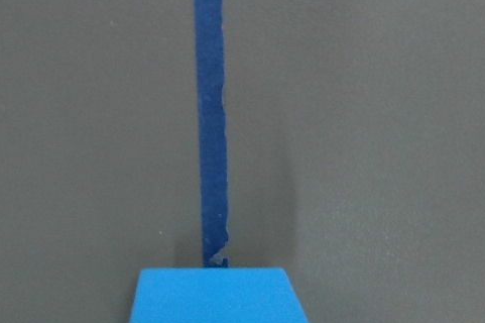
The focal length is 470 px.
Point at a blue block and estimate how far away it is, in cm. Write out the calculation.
Position in the image: (189, 310)
Opposite edges: (133, 309), (301, 309)
Size in the image = 301 − 133 = 168 px
Physical size ≈ 4.8 cm
Distance from the camera = focal length × physical size ÷ size in the image = 470 × 4.8 ÷ 168 = 13.4 cm
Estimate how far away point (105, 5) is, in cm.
16.4
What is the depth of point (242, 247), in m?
0.17
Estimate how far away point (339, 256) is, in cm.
17.1
